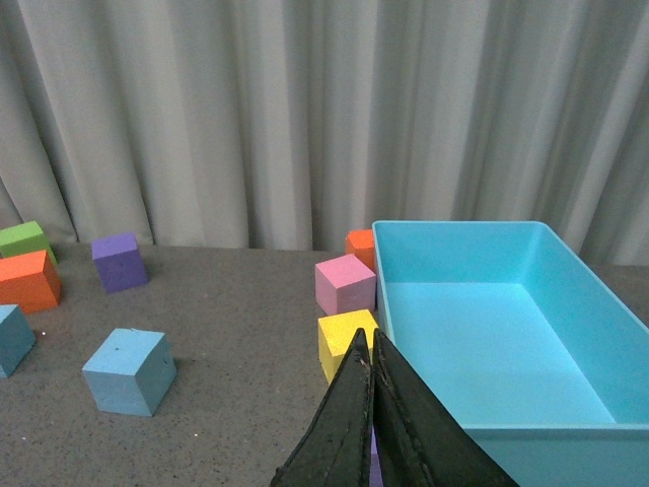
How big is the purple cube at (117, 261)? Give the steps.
Real span ~ 8.0 cm
Endpoints: (110, 236), (126, 288)
Span in pixels = sqrt((126 - 110)**2 + (288 - 236)**2) = 54 px
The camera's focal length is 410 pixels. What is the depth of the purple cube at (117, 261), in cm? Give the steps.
Depth = focal length * real span / span in pixels = 410 * 8.0 / 54 = 60.7 cm
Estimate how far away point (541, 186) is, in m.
0.632
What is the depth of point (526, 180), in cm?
61.6
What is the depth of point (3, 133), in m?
0.596
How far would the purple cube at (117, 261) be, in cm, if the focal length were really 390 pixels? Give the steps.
Depth = focal length * real span / span in pixels = 390 * 8.0 / 54 = 57.8 cm
